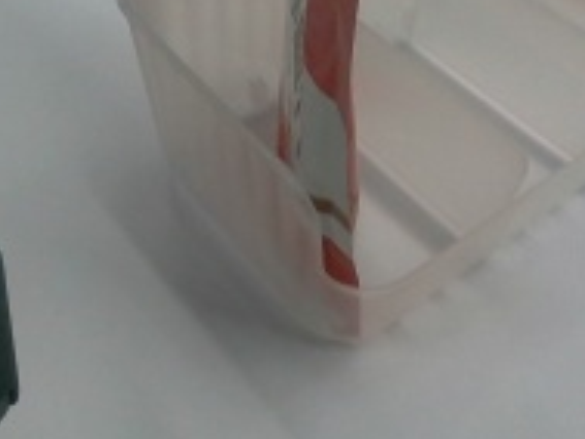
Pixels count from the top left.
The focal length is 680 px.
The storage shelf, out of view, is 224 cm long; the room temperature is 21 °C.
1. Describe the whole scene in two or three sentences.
A translucent plastic container sits on a plain white surface. A red and white package stands upright inside it near a corner. Part of a dark object shows at the left edge of the photo.
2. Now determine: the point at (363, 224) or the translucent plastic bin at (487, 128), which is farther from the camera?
The point at (363, 224)
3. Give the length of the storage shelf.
224 cm
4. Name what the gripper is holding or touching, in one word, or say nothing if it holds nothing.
Nothing
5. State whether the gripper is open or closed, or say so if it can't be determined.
The gripper can't be seen well enough to tell whether it is open or closed.
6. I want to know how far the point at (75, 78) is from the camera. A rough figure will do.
341 mm
